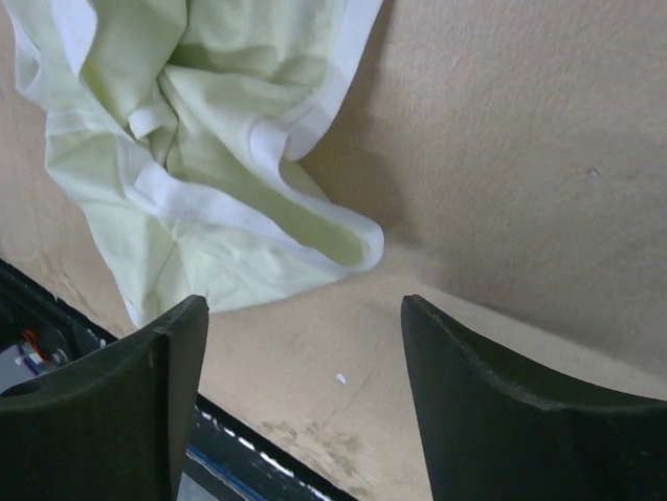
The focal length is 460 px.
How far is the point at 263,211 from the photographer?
0.14 metres

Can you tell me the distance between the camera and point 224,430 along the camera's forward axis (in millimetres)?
305

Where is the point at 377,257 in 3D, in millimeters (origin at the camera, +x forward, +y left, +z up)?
(144, -14, -2)

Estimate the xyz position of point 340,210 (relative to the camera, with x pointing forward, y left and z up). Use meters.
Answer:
(0.138, -0.002, 0.012)

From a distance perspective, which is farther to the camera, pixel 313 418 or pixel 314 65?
pixel 313 418

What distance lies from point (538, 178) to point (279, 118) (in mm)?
74

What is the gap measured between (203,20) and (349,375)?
156 millimetres

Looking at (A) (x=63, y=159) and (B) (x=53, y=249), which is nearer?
(A) (x=63, y=159)

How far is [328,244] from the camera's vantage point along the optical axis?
142mm

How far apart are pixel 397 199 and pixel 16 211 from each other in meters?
0.31

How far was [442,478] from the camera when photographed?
10.4cm

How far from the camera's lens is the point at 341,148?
0.15 metres

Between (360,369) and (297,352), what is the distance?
3.5 cm

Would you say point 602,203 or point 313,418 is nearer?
point 602,203

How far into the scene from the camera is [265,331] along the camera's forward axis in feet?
0.74

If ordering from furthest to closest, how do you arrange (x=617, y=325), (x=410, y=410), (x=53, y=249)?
(x=53, y=249), (x=410, y=410), (x=617, y=325)

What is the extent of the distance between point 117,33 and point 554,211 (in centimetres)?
13.5

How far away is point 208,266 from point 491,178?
0.374 ft

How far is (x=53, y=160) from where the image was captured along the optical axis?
0.17m

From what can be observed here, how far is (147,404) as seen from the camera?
0.09 meters

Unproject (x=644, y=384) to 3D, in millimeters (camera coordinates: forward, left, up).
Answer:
(137, -92, -39)

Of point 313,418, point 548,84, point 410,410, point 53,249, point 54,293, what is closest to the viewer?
point 548,84

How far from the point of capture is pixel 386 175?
0.15 metres
